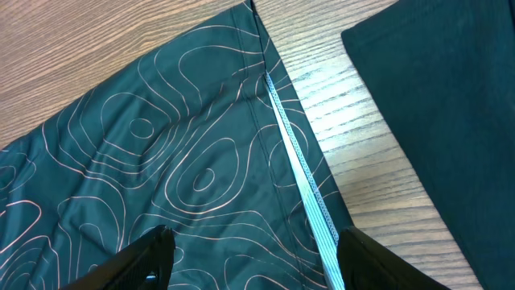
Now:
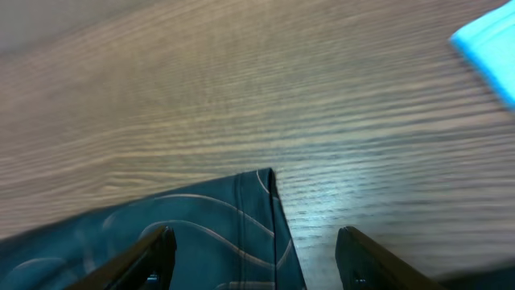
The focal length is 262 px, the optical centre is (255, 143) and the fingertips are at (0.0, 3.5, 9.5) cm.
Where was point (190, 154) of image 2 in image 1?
[196, 6]
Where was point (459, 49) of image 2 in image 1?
out of view
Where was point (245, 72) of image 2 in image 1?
out of view
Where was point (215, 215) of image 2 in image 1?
[222, 35]
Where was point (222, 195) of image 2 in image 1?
[225, 22]
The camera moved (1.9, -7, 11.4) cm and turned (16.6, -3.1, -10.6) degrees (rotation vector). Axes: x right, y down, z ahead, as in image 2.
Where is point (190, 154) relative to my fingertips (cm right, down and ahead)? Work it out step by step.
Same point in image 1: (196, 6)
Lens distortion: small
Without the rotation = (196, 6) rotated by (-16.6, 3.1, 10.6) degrees = (233, 86)
Disparity in y = 86 - 154 = -68 px
Pixels from centre = 86 - 143 = -57 px
Depth = (focal length · move down - pixels from centre · move ahead) / disparity = (262 · (-7) - (-57) · 11.4) / (-68) = (-1834 - (-649.8)) / (-68) = -1184.2 / (-68) = 17.4 cm
Right of the camera = (x - centre x) · depth / focal length = (190 - 255) · 17.4 / 262 = -4.3 cm
Down from the camera = (y - centre y) · depth / focal length = (154 - 143) · 17.4 / 262 = 0.7 cm
From the fingertips = (right, down, depth) - fingertips = (-4.3, 0.7, 17.4) - (0.0, 3.5, 9.5) = (-4.3, -2.8, 7.9) cm
Between the fingers? no
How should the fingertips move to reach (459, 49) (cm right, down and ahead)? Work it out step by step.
Same point in image 1: out of view, so can't triangulate
Estimated depth ≈ 14.2 cm
Right of the camera ≈ 11.2 cm
Down from the camera ≈ -5.2 cm
From the fingertips = (right, down, depth) - fingertips = (11.2, -5.2, 14.2) - (0.0, 3.5, 9.5) = (11.2, -8.7, 4.7) cm
Between the fingers? no
